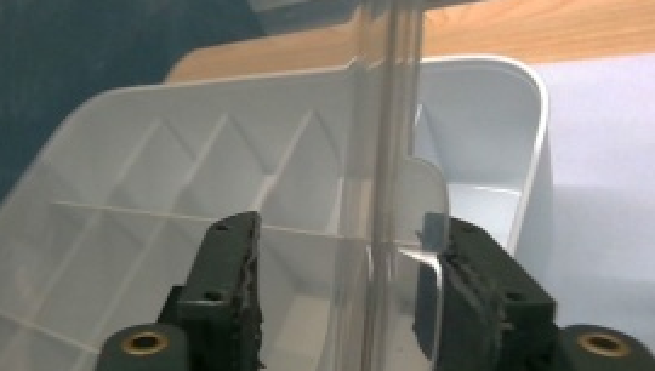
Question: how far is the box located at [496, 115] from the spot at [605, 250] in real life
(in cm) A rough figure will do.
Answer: 7

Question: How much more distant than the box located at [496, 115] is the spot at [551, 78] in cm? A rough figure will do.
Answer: 7

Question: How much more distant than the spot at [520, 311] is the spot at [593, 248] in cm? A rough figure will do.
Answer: 16

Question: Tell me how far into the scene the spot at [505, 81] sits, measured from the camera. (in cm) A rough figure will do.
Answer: 22

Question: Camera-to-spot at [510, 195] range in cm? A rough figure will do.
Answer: 26

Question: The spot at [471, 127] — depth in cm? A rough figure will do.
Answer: 25

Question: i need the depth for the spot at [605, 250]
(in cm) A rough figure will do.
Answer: 23

